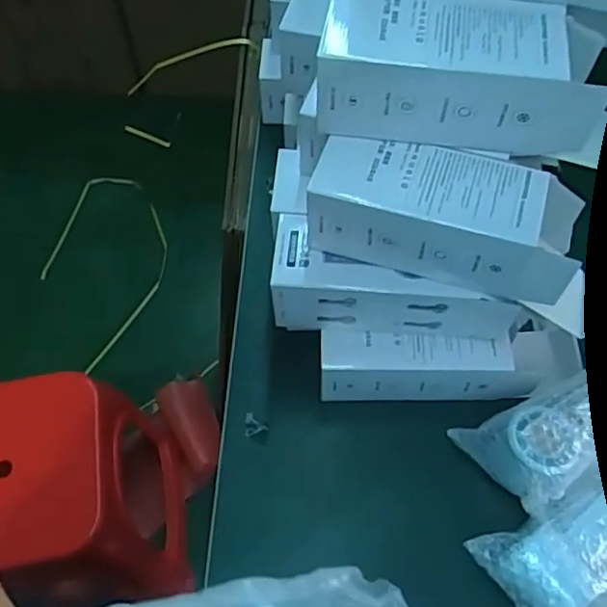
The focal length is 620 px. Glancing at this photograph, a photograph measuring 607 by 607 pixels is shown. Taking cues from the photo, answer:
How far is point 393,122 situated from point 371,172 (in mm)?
38

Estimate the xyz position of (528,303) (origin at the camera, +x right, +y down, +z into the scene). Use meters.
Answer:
(0.166, 0.000, 0.461)

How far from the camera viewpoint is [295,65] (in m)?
0.553

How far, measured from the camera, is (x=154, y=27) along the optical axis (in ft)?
5.368

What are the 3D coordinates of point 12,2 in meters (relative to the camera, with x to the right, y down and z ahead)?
(-0.770, -0.795, 1.646)

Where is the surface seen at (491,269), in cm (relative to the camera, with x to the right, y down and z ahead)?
(13.4, -2.4, 44.3)

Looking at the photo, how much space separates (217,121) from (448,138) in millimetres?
1523

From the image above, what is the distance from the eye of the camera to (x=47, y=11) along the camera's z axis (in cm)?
164.2

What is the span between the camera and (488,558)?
0.460 metres

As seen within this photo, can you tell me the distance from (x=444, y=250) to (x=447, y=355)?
0.114 m

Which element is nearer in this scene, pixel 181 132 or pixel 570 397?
pixel 570 397

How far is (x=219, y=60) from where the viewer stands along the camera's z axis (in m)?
1.654

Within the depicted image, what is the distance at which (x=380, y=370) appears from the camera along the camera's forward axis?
52.7 centimetres

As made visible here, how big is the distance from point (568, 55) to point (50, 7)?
62.04 inches

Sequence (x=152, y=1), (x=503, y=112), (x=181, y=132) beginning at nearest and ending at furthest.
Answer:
(x=503, y=112)
(x=152, y=1)
(x=181, y=132)

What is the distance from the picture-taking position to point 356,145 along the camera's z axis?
0.462 metres

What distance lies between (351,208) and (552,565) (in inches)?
11.51

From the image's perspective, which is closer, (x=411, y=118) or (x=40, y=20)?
(x=411, y=118)

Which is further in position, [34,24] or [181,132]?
[181,132]

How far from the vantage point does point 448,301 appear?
0.480 metres

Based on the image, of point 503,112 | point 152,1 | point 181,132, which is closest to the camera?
point 503,112

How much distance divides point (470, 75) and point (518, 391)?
28.2cm

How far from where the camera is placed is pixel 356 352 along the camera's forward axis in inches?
21.06
